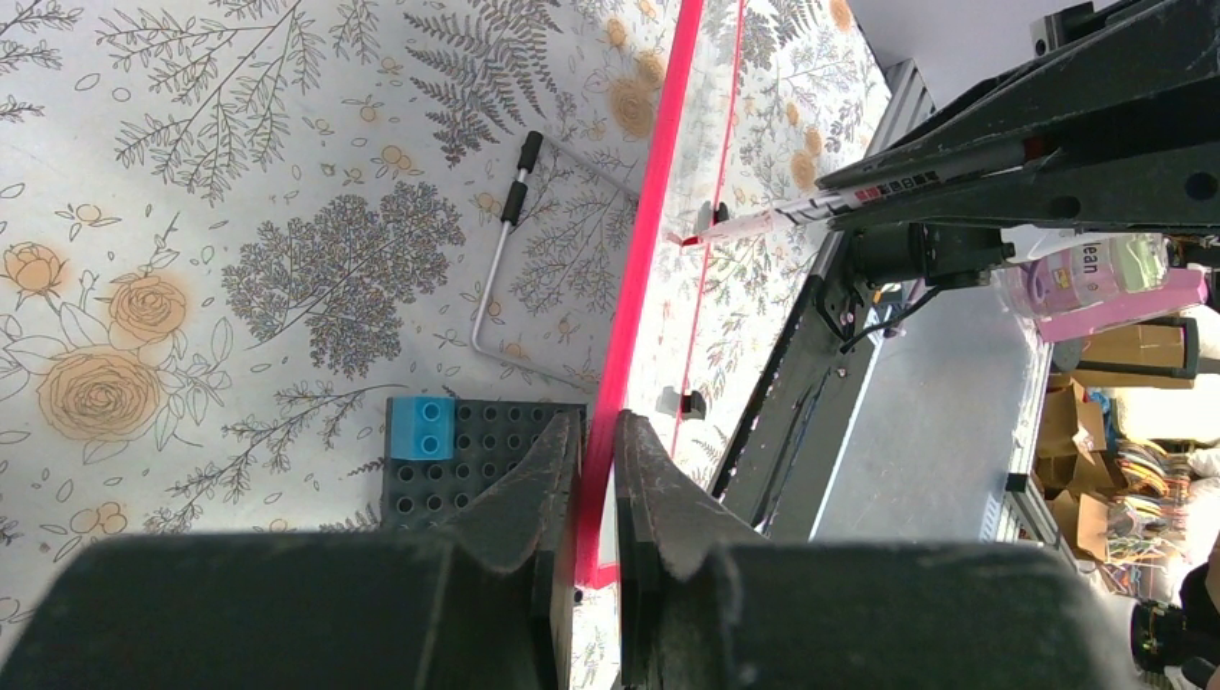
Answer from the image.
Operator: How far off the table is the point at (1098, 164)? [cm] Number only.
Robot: 29.1
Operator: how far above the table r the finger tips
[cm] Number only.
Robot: 21.6
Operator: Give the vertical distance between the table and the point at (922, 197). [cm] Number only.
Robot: 24.0
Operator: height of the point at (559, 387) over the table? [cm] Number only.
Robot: 0.0
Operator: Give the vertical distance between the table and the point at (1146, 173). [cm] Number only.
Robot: 30.1
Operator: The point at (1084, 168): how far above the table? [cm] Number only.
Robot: 28.7
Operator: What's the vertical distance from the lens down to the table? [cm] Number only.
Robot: 33.4
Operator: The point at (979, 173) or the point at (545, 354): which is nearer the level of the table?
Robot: point at (545, 354)
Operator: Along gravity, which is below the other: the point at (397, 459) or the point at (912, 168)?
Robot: point at (397, 459)
